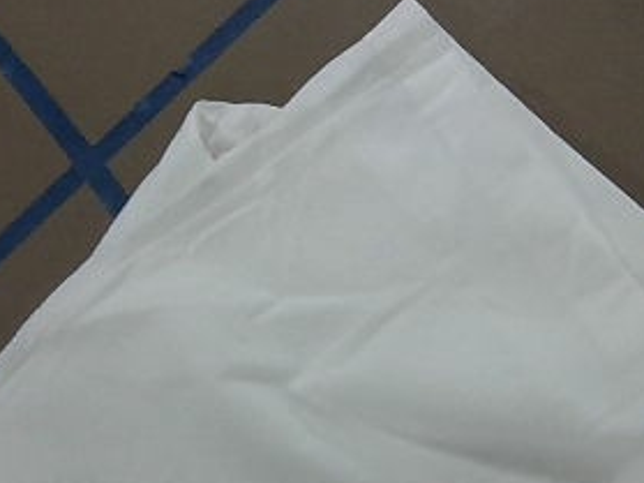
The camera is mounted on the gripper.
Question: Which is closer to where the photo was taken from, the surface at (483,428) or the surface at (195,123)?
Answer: surface at (483,428)

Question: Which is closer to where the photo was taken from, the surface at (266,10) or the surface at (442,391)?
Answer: surface at (442,391)

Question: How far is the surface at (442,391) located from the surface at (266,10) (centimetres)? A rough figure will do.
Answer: 17

